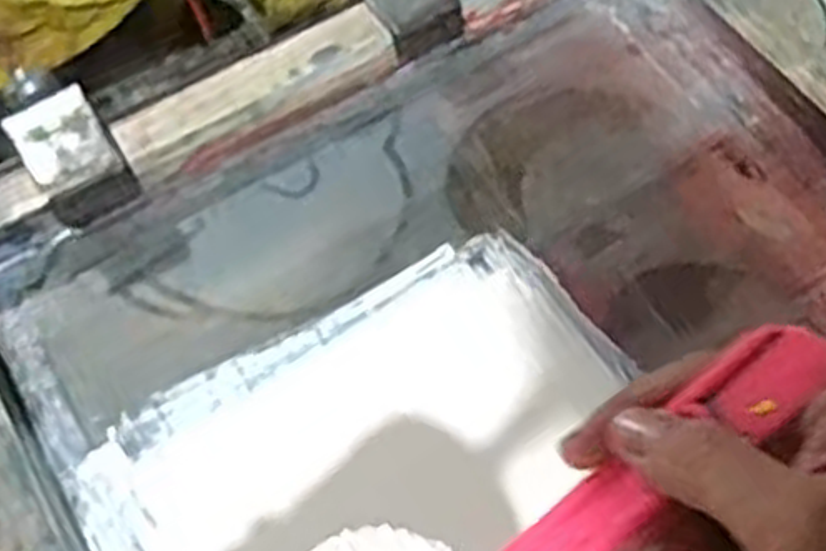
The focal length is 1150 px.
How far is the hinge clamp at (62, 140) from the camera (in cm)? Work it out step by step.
Edges: (17, 71), (106, 215)
Physical size ≈ 10.8 cm
Size in the image = √((106 - 17)² + (215 - 71)²) = 169 px
Depth = focal length · physical size / size in the image = 1150 · 10.8 / 169 = 73.5 cm
